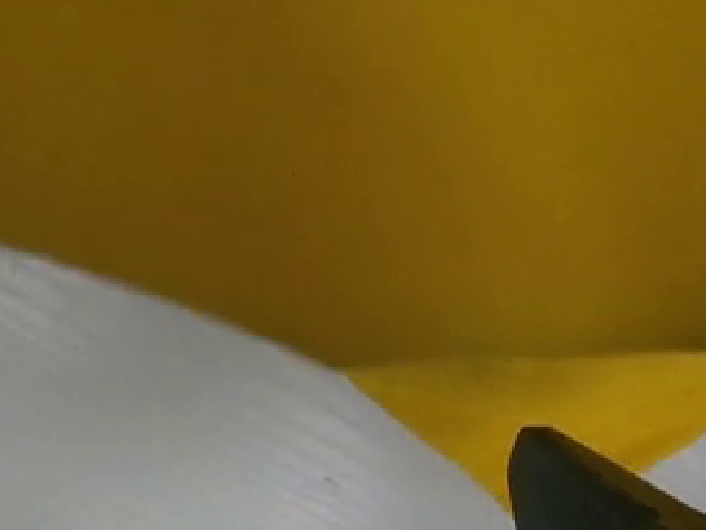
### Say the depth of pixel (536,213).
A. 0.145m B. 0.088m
A

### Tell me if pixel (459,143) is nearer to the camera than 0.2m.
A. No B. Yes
B

